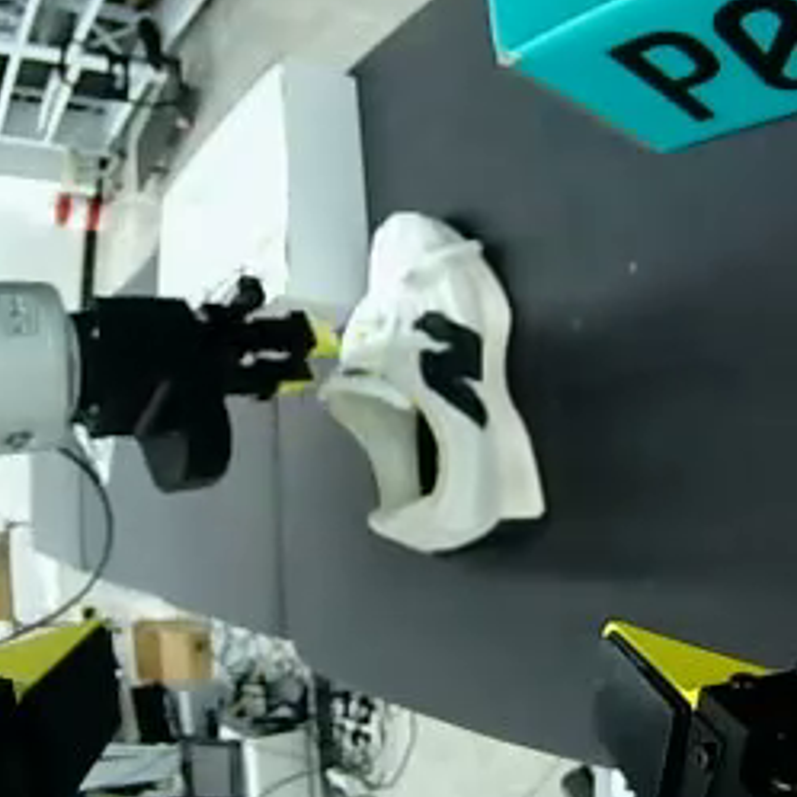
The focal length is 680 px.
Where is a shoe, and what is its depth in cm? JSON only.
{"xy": [430, 328], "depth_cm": 50.2}
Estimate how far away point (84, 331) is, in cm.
35.4
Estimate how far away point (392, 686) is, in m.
0.624
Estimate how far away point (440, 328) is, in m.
0.503
